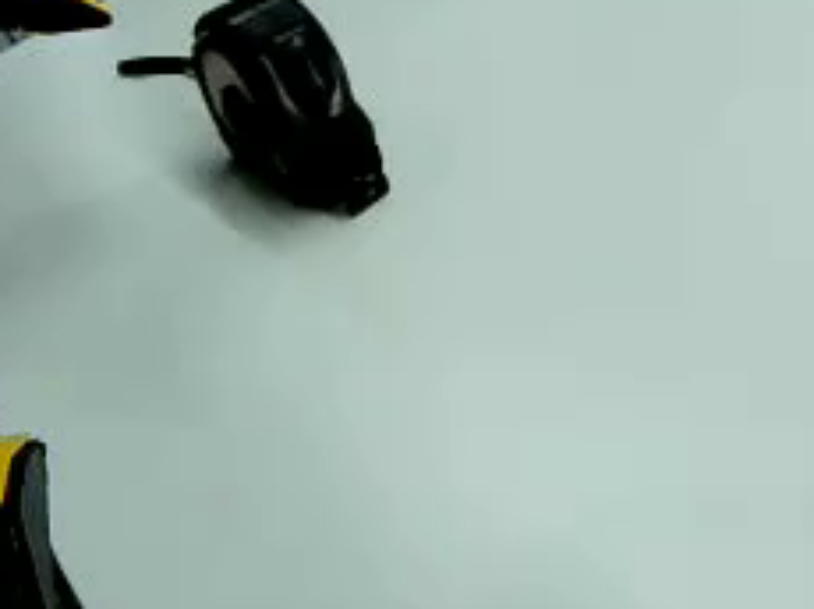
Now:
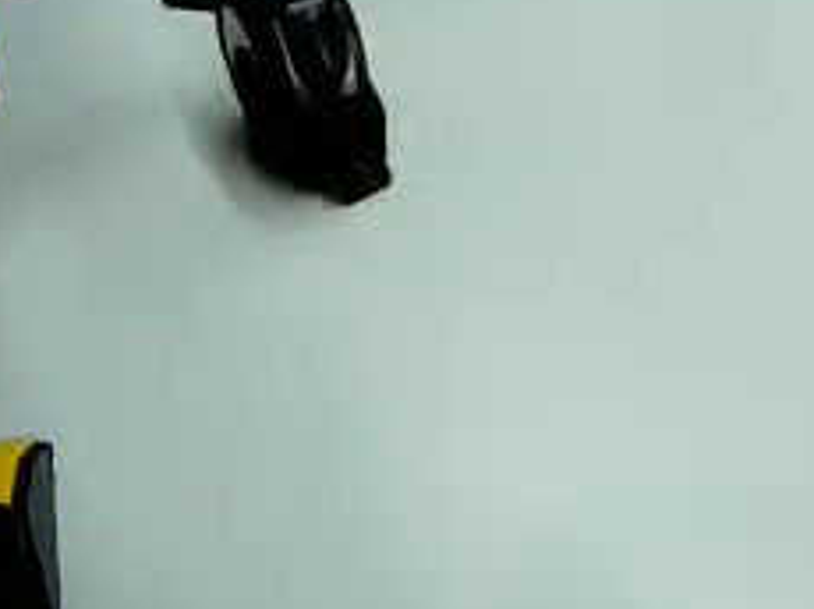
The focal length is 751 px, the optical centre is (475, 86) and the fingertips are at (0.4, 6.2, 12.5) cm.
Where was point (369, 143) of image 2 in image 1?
[365, 156]
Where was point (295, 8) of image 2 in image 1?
[281, 39]
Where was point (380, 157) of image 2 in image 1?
[376, 168]
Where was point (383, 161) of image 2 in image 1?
[380, 170]
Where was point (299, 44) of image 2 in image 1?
[289, 71]
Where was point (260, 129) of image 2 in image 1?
[255, 160]
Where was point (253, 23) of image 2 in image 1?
[240, 60]
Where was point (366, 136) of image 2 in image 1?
[360, 150]
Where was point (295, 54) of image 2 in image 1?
[287, 81]
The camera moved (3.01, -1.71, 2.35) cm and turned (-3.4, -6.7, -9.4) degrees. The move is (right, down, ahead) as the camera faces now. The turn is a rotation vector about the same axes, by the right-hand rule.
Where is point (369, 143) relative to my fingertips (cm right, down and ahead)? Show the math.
Same point in image 1: (365, 156)
Lens distortion: small
With the camera's turn undone = (365, 156) rotated by (3.4, 6.7, 9.4) degrees = (447, 99)
Shift in x = 447 − 369 = 78 px
Pixels from centre = 447 − 475 = -28 px
Depth = (focal length × move right − pixels from centre × move ahead) ÷ shift = (751 × 3.01 − (-28) × 2.35) ÷ 78 = (2260.51 − (-65.8)) ÷ 78 = 2326.31 ÷ 78 = 29.8 cm
Right of the camera = (x − centre x) × depth ÷ focal length = (369 − 475) × 29.8 ÷ 751 = -4.2 cm
Down from the camera = (y − centre y) × depth ÷ focal length = (143 − 86) × 29.8 ÷ 751 = 2.3 cm
Offset = (right, down, depth) − fingertips = (-4.2, 2.3, 29.8) − (0.4, 6.2, 12.5) = (-4.6, -3.9, 17.3) cm
Between the fingers? no
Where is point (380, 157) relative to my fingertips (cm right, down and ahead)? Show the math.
Same point in image 1: (376, 168)
Lens distortion: small
With the camera's turn undone = (376, 168) rotated by (3.4, 6.7, 9.4) degrees = (456, 113)
Shift in x = 456 − 380 = 76 px
Pixels from centre = 456 − 475 = -19 px
Depth = (focal length × move right − pixels from centre × move ahead) ÷ shift = (751 × 3.01 − (-19) × 2.35) ÷ 76 = (2260.51 − (-44.65)) ÷ 76 = 2305.16 ÷ 76 = 30.3 cm
Right of the camera = (x − centre x) × depth ÷ focal length = (380 − 475) × 30.3 ÷ 751 = -3.8 cm
Down from the camera = (y − centre y) × depth ÷ focal length = (157 − 86) × 30.3 ÷ 751 = 2.9 cm
Offset = (right, down, depth) − fingertips = (-3.8, 2.9, 30.3) − (0.4, 6.2, 12.5) = (-4.2, -3.3, 17.8) cm
Between the fingers? no
